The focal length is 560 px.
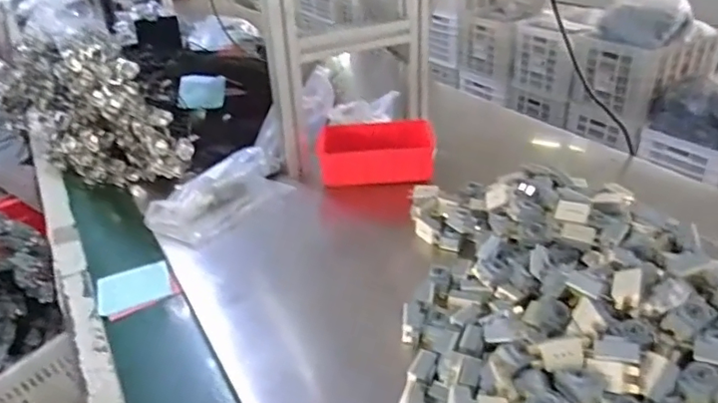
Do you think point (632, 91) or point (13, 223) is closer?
point (13, 223)

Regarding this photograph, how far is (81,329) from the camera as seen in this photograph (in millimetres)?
693

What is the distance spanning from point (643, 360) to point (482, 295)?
0.639ft

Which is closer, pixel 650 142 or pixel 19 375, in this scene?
pixel 19 375

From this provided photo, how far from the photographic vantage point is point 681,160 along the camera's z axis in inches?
94.39

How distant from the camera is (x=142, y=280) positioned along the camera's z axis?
79.0 centimetres

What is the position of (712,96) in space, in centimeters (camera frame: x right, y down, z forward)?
(143.1, -42.6, 226.9)

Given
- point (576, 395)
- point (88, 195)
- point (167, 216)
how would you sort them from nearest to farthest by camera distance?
point (576, 395) → point (167, 216) → point (88, 195)

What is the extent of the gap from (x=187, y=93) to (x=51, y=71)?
27.1 centimetres

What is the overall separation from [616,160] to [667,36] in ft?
5.734

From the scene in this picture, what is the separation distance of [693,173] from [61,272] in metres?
2.424

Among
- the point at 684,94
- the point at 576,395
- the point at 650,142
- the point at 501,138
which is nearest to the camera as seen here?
the point at 576,395

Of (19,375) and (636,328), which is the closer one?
(636,328)

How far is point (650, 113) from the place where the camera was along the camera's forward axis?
245.1 centimetres

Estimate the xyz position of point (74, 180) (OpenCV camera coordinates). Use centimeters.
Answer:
(-57.5, -4.3, 113.1)

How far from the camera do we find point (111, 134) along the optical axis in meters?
1.017

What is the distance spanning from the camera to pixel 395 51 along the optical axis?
41.07 inches

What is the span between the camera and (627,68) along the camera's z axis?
8.180 feet

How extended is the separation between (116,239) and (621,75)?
91.35 inches

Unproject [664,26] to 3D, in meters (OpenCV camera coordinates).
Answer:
(1.327, -0.760, 2.433)

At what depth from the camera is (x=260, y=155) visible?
3.301 ft

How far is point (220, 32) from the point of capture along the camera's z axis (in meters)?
1.791

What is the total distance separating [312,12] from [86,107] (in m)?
0.469
